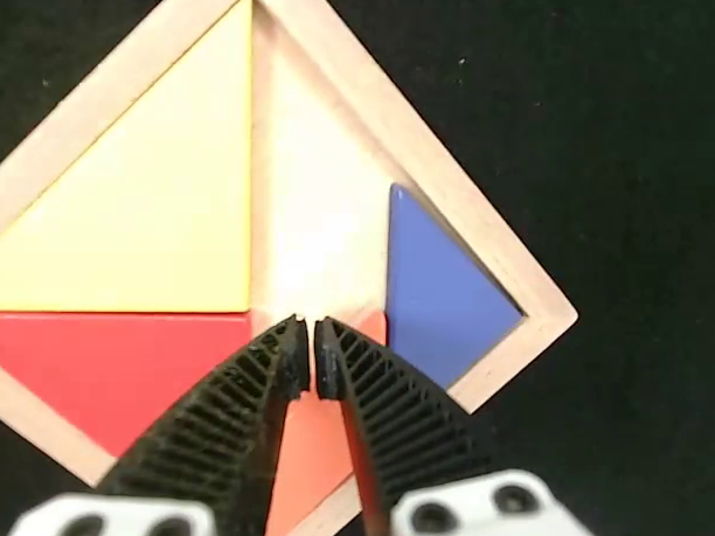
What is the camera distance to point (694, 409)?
166 mm

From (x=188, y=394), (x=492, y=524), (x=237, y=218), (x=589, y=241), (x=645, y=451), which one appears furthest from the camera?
(x=645, y=451)

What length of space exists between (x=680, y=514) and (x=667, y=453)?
0.083 feet

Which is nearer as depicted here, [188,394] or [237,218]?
[188,394]

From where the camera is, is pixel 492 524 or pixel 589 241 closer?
pixel 492 524

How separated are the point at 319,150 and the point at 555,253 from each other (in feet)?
0.230

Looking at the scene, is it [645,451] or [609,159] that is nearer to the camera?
[609,159]

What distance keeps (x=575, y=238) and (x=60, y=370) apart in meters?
0.134

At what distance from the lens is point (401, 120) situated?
0.408 ft

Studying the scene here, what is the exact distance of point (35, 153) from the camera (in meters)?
0.113

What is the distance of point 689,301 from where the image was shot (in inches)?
6.17

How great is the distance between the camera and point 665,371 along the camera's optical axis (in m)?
0.161

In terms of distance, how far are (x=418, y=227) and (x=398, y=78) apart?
36 mm

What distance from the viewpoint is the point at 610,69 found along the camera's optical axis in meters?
0.136

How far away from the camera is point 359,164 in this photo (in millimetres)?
129

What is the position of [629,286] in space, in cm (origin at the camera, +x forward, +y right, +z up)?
(15.2, 7.7, -0.5)

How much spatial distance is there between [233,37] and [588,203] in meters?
0.099

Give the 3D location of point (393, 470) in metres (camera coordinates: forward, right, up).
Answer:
(0.085, 0.006, -0.032)

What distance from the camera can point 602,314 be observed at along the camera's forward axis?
153mm

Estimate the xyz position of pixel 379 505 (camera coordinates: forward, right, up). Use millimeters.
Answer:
(81, 3, -36)

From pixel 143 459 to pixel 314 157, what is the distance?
0.246 feet

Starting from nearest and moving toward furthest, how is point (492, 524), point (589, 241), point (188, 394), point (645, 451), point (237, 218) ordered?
point (492, 524)
point (188, 394)
point (237, 218)
point (589, 241)
point (645, 451)

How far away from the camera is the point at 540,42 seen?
131 millimetres
